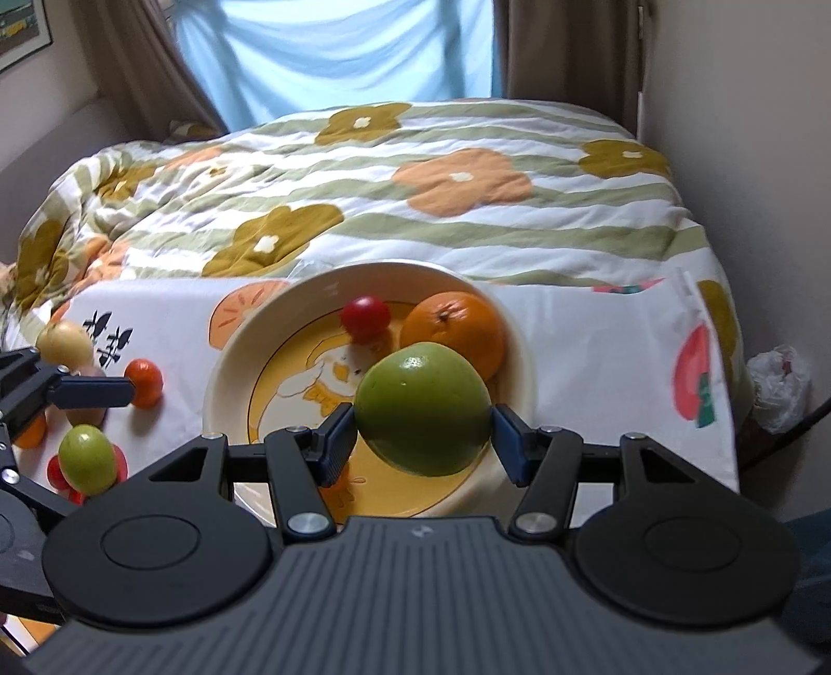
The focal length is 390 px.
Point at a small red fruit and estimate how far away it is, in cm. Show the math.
Pixel: (364, 317)
Edge pixels: (347, 332), (384, 303)
Span in the image = sqrt((384 - 347)^2 + (332 - 303)^2) = 47 px
Actual span: about 3.2 cm
Depth = focal length * actual span / span in the image = 390 * 3.2 / 47 = 26.6 cm
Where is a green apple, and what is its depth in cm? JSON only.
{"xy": [422, 404], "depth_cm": 12.1}
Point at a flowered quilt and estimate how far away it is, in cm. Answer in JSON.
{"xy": [494, 190], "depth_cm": 72.1}
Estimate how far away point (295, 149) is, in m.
1.008
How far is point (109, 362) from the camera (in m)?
0.295
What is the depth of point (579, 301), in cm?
28.1
